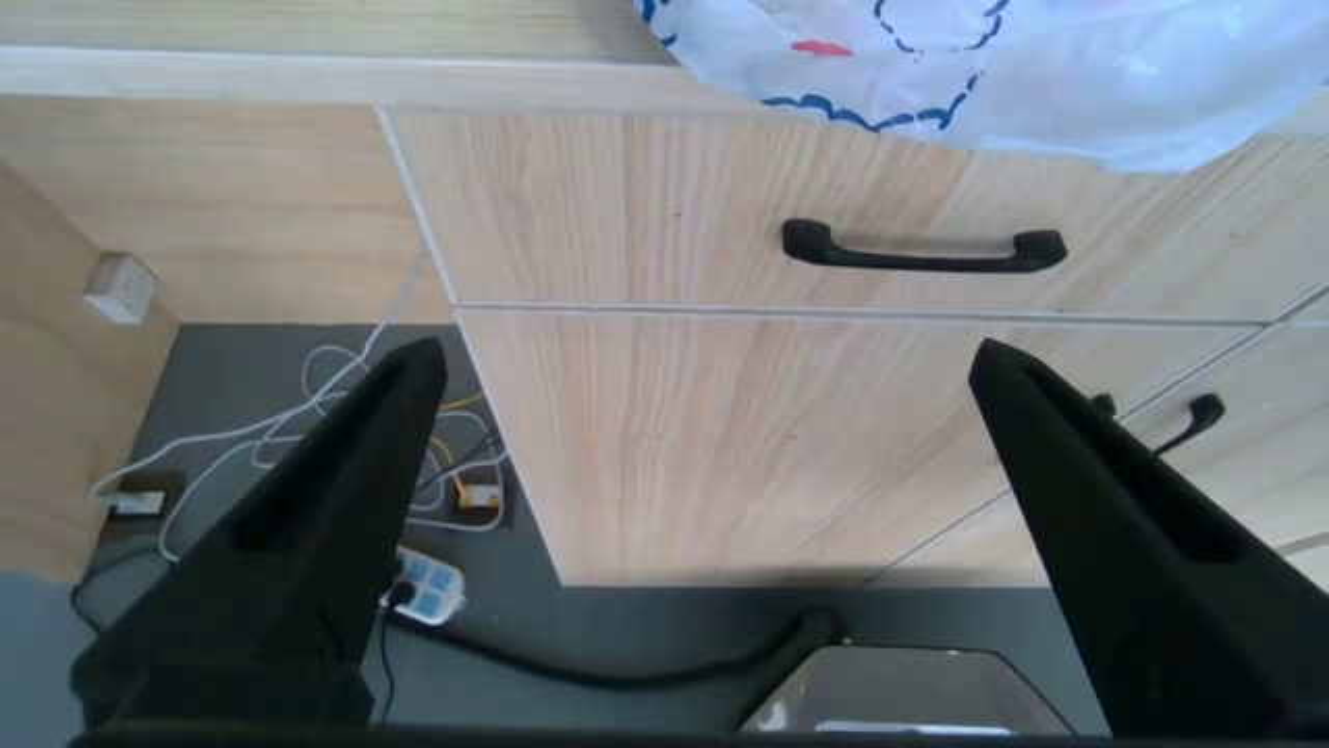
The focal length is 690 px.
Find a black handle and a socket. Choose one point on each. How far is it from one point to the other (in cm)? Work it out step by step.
Black handle: pixel (810, 246), depth ≈ 30.2 cm
Socket: pixel (121, 283), depth ≈ 99.6 cm
Gap in the image plane ≈ 85.2 cm
Depth gap = 99.6 − 30.2 = 69.4 cm
Straight-line distance = √(gap in the image plane² + depth gap²) = √(85.2² + 69.4²) = 109.9 cm
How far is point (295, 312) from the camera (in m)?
1.124
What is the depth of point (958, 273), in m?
0.337
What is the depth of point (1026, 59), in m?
0.188
